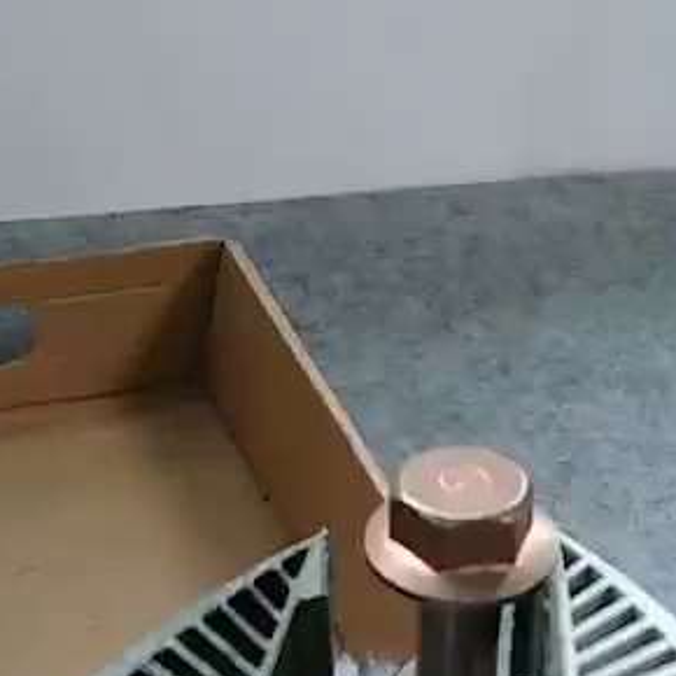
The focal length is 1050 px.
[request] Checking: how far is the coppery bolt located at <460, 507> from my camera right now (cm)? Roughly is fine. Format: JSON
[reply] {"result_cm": 11}
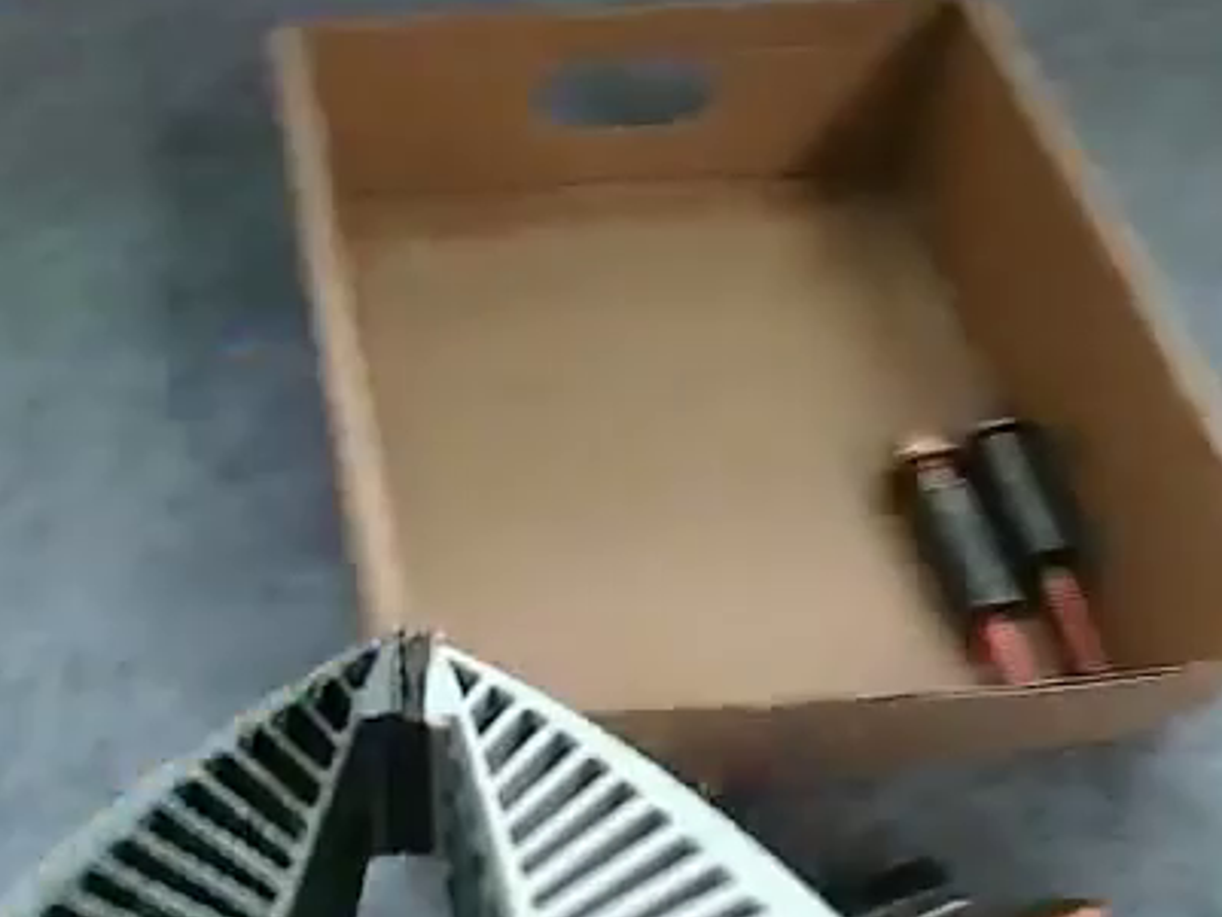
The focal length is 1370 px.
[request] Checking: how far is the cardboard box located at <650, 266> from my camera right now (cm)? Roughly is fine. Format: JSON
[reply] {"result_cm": 38}
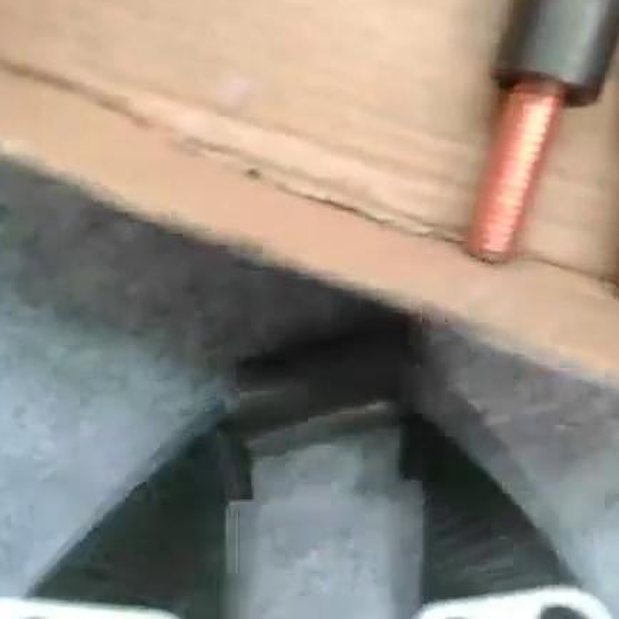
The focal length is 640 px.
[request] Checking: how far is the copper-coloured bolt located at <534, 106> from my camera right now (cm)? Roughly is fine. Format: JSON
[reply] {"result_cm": 11}
